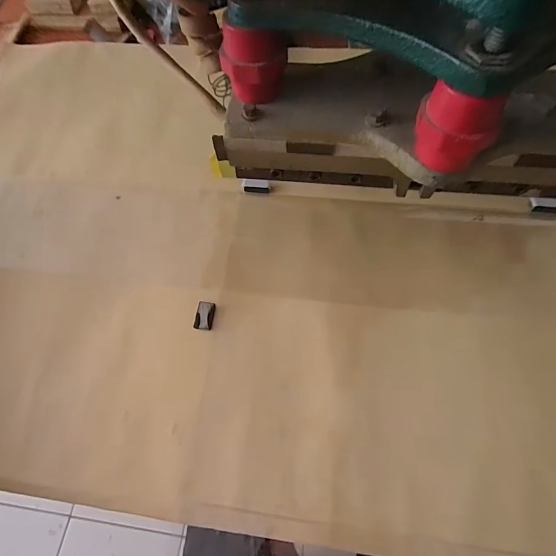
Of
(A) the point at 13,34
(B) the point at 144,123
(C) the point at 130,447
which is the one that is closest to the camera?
(C) the point at 130,447

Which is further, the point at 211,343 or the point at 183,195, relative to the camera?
the point at 183,195

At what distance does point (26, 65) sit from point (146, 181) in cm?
25.5

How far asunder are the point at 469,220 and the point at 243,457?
26.8 centimetres

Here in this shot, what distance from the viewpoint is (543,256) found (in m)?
0.30

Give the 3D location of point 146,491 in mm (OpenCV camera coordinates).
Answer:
(-88, 143, 242)

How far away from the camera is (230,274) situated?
30.9cm

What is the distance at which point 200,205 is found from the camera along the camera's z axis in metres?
0.35

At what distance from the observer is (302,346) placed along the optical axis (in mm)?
278

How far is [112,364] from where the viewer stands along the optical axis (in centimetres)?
28.0

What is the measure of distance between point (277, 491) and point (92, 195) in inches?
12.12

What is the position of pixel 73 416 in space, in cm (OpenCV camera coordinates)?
(-15.0, 10.2, 26.5)

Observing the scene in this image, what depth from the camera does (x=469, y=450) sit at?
0.24m

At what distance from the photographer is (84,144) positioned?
39.2cm

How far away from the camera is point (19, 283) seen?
1.044 ft

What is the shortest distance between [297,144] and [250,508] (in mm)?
239

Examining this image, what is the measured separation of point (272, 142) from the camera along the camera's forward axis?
0.777 feet

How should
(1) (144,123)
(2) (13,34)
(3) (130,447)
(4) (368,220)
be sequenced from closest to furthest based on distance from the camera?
(3) (130,447) < (4) (368,220) < (1) (144,123) < (2) (13,34)

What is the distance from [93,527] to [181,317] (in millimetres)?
1051

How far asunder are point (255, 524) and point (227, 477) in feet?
0.11

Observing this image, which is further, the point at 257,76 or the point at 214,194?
the point at 214,194

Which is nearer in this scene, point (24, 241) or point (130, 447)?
point (130, 447)

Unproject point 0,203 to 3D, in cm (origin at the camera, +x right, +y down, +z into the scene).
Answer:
(-27.1, -7.3, 35.3)
